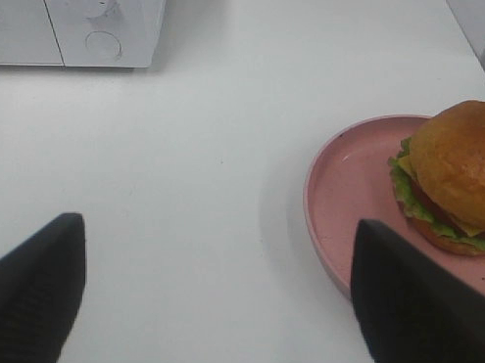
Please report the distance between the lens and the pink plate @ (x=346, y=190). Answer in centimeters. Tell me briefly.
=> About 41.1 centimetres.
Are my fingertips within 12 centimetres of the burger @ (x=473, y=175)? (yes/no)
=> no
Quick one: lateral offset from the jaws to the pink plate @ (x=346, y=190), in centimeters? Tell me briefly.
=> About 10.8 centimetres right.
